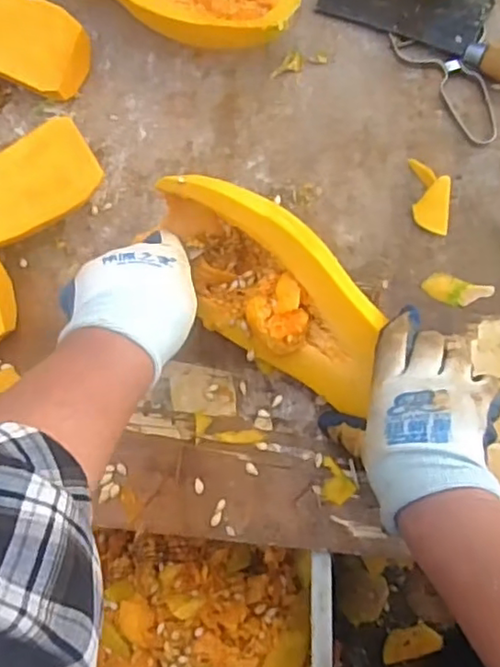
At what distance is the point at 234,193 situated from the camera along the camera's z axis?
48.1 cm

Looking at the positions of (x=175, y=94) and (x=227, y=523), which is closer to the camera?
(x=227, y=523)

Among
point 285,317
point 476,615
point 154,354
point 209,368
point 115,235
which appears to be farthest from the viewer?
point 115,235

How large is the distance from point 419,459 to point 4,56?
56.6cm

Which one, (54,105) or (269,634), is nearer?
(269,634)

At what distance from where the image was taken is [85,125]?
645 millimetres

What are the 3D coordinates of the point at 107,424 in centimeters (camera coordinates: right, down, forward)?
(-8.2, 5.2, 35.3)

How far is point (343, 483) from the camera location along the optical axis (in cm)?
49.2

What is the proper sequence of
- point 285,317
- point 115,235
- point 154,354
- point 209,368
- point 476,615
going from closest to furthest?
point 476,615 < point 154,354 < point 285,317 < point 209,368 < point 115,235

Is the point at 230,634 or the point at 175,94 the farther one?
the point at 175,94

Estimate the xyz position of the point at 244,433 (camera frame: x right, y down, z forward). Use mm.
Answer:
(-4, 85, 518)

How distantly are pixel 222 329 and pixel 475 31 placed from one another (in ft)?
1.308

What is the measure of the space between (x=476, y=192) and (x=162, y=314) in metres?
0.332

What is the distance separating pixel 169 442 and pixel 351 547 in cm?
17.2

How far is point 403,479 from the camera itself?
0.406 meters

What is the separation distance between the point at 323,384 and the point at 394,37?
0.381 metres

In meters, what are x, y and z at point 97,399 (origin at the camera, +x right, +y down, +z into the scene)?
(-0.087, 0.038, 0.352)

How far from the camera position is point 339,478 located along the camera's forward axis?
49.3 centimetres

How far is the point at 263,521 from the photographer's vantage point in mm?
495

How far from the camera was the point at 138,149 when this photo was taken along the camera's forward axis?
2.057ft

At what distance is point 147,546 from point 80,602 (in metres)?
0.359

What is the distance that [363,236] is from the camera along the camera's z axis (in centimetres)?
56.1

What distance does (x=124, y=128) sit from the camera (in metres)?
0.636
